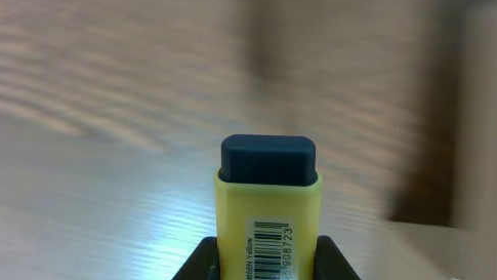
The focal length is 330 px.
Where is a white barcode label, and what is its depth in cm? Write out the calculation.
Pixel: (272, 256)
Endpoints: (246, 266), (297, 266)
Size in pixels = 297 - 246 = 51 px
Actual size ~ 1.3 cm
Distance from the camera = focal length * actual size / size in pixels = 330 * 1.3 / 51 = 8.4 cm
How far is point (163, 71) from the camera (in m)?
0.235
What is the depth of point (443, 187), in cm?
25.6
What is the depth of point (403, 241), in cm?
25.7
